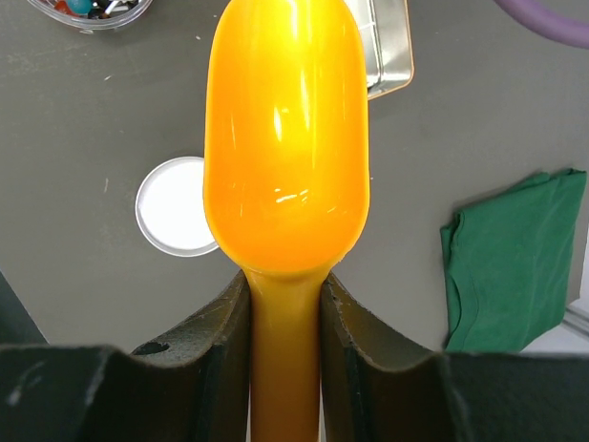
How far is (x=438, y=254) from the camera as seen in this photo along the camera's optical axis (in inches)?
18.01

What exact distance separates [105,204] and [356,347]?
273 mm

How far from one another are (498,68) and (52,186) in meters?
0.448

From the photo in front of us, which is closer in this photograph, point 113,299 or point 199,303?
point 113,299

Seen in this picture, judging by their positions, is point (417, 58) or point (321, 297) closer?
point (321, 297)

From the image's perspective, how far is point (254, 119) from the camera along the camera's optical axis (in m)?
0.110

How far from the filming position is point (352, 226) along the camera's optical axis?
0.115 metres

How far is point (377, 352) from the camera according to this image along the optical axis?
7.2 centimetres

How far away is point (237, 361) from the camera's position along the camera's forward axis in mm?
91

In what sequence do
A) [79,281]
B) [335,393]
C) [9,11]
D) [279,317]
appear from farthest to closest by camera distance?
[79,281]
[9,11]
[279,317]
[335,393]

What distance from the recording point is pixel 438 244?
452 mm

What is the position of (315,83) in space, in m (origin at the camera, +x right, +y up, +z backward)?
(0.006, 0.040, -0.110)

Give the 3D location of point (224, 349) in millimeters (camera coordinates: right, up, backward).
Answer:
(-14, -26, -75)

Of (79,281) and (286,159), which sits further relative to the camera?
(79,281)

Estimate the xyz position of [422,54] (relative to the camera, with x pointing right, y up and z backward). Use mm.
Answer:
(125, 162, -365)

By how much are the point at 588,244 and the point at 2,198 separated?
0.753 meters

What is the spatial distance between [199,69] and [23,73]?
0.116 meters

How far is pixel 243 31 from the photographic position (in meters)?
0.108

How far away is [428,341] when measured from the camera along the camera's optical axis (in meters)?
0.501

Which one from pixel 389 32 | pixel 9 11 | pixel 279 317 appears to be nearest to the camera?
pixel 279 317

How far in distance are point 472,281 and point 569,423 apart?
0.483 metres

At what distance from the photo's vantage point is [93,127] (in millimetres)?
273

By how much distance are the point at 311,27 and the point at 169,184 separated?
0.225 metres
